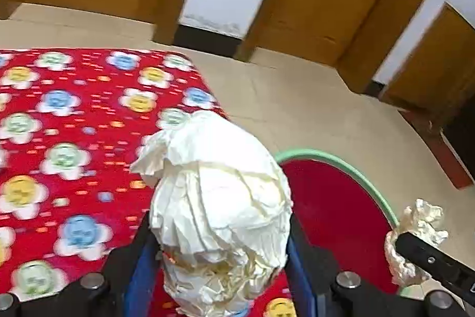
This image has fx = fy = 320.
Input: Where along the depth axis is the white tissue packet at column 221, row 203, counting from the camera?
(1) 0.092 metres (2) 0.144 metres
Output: (1)
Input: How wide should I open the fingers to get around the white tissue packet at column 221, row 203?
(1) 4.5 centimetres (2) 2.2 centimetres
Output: (1)
